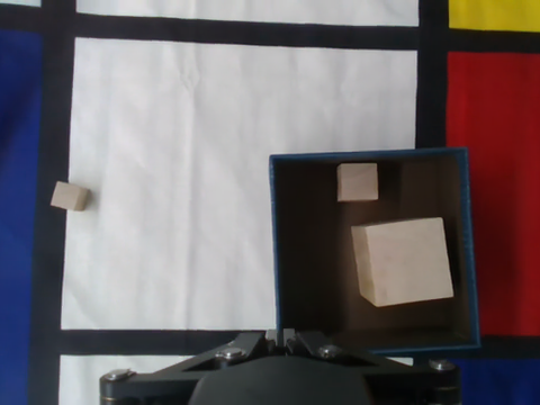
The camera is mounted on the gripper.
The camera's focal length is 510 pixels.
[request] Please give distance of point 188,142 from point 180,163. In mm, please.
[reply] 19
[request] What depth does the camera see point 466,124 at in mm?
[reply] 439
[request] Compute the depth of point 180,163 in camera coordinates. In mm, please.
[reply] 436
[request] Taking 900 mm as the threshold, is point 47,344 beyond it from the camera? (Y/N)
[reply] N
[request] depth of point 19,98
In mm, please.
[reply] 434
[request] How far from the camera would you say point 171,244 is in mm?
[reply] 432
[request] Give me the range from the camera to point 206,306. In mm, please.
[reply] 430
